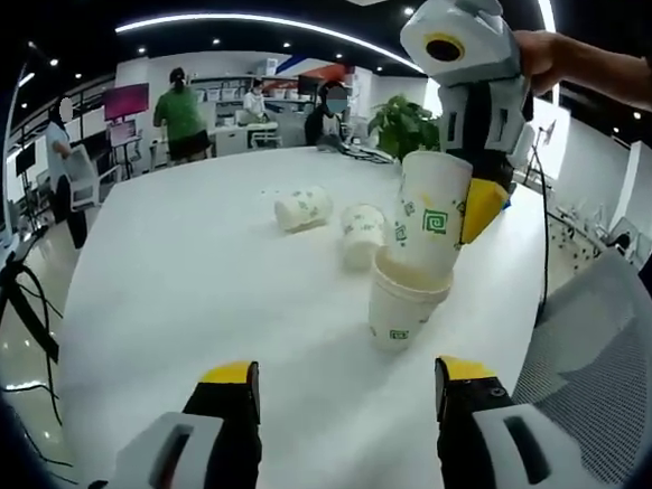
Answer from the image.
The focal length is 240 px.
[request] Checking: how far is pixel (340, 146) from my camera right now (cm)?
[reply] around 110.7 centimetres
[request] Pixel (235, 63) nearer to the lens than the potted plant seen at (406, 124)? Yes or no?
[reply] no
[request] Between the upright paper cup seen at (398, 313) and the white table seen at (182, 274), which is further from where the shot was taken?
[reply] the white table
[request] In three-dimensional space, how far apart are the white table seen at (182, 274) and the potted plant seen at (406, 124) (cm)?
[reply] around 79.5 centimetres
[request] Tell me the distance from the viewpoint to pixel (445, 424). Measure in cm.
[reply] around 6.2 centimetres
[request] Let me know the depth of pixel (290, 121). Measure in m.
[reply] around 2.239 metres
